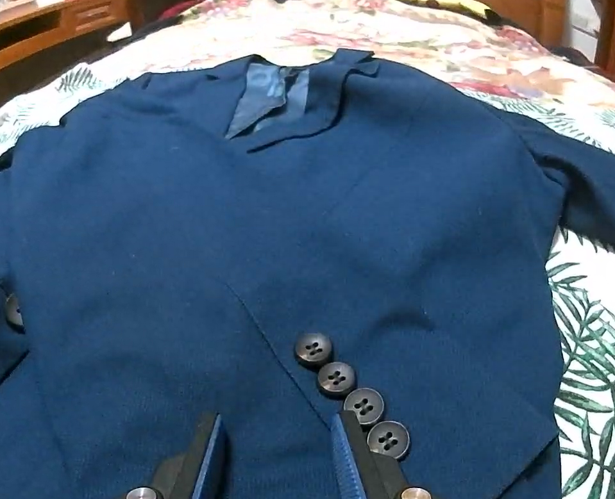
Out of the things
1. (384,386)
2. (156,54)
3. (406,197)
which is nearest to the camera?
(384,386)

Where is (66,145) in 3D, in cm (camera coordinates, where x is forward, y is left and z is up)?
(27.4, 19.3, 9.5)

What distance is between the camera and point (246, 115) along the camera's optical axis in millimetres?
347

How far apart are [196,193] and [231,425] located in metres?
0.141

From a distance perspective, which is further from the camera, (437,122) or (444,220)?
(437,122)

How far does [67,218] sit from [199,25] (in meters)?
1.244

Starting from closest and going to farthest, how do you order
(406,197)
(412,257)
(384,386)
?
(384,386) < (412,257) < (406,197)

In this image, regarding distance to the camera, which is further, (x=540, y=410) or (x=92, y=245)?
(x=92, y=245)

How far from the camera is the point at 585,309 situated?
16.7 centimetres

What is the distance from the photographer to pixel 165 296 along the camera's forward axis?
0.491 ft

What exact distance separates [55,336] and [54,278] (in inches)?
1.44

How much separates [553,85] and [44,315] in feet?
2.409

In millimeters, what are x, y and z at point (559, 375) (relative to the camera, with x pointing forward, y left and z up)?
(125, -99, -43)

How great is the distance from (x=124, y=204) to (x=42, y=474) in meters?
0.154

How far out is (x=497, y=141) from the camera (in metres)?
0.219

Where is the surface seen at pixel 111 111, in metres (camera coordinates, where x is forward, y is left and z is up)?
(0.345, 0.189, 0.147)

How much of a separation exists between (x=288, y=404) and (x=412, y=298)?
65mm

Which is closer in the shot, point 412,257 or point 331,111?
point 412,257

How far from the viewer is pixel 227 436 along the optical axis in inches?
4.14

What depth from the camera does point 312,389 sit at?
0.396 feet

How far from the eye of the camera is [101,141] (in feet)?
0.923

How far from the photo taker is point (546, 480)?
9.1cm

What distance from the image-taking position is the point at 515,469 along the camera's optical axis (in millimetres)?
90
